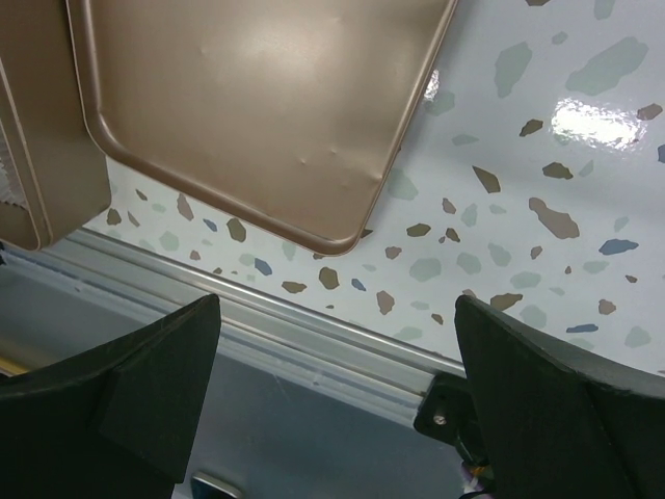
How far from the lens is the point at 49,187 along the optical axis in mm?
246

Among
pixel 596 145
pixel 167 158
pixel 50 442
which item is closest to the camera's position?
pixel 50 442

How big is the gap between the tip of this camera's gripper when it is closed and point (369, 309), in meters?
0.136

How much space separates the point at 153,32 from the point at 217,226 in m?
0.120

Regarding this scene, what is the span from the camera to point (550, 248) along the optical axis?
21.4 centimetres

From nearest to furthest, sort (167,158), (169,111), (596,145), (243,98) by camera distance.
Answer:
1. (596,145)
2. (243,98)
3. (169,111)
4. (167,158)

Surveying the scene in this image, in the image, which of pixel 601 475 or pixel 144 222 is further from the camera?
pixel 144 222

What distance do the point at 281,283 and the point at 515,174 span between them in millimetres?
172

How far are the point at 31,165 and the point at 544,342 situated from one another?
10.59 inches

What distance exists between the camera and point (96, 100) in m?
0.248

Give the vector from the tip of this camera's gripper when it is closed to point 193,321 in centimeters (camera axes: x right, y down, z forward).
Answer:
(-4.3, 0.2, -2.7)

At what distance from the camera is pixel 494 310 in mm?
124

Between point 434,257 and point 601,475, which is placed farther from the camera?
point 434,257

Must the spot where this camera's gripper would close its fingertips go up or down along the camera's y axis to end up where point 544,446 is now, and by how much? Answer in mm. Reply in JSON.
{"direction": "down", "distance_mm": 22}

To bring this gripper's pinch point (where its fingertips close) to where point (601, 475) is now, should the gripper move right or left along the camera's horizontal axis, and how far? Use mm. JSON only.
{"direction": "right", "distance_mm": 45}

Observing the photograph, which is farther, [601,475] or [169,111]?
[169,111]

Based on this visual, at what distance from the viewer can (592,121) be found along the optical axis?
17.4 centimetres

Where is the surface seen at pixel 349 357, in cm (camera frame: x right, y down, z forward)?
(0.7, 7.8, 31.5)

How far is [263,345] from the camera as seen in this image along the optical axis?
13.40 inches

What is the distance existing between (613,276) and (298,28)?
20.1 cm

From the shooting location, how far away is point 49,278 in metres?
0.388

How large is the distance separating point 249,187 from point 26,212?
0.186m

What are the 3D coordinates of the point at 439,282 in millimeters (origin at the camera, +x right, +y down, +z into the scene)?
(60, 16, 250)

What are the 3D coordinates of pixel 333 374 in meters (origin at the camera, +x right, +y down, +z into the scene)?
(-0.006, 0.097, 0.333)

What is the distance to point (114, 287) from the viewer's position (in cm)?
36.3

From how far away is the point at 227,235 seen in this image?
285 millimetres

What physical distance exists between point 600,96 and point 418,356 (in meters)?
0.192
